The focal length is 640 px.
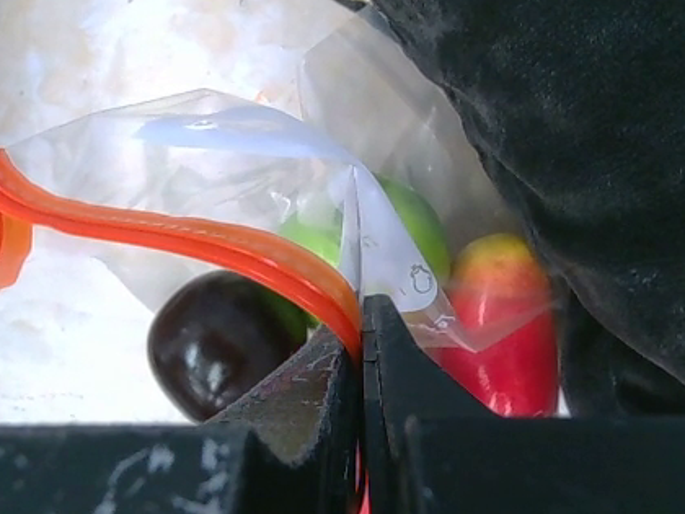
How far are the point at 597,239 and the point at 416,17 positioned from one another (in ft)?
0.342

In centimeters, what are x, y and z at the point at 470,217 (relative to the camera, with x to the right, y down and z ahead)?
(6.7, -2.1, 32.9)

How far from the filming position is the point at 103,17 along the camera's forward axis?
35.1 centimetres

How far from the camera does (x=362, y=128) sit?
1.099 ft

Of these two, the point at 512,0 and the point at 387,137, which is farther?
the point at 387,137

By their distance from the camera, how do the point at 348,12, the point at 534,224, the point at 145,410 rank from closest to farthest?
1. the point at 534,224
2. the point at 348,12
3. the point at 145,410

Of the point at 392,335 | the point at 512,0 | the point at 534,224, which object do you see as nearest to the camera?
the point at 392,335

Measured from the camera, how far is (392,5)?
0.235 m

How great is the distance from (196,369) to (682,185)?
0.597 ft

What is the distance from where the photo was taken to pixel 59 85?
14.08 inches

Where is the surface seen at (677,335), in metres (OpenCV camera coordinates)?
(0.104, 0.024, 0.193)

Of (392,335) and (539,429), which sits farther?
(392,335)

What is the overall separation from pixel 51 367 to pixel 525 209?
27.8 centimetres

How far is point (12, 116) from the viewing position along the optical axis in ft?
1.192

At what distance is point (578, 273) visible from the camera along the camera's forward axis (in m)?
0.227

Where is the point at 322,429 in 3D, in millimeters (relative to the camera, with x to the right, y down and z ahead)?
(-2, 20, 75)

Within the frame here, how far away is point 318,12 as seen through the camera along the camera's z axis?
333 mm

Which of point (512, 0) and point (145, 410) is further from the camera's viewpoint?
point (145, 410)

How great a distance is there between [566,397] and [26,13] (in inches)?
13.63

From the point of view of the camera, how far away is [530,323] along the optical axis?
0.270m

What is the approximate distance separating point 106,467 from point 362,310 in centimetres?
9.7

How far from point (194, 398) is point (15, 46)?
238mm

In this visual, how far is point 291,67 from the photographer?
0.338 metres
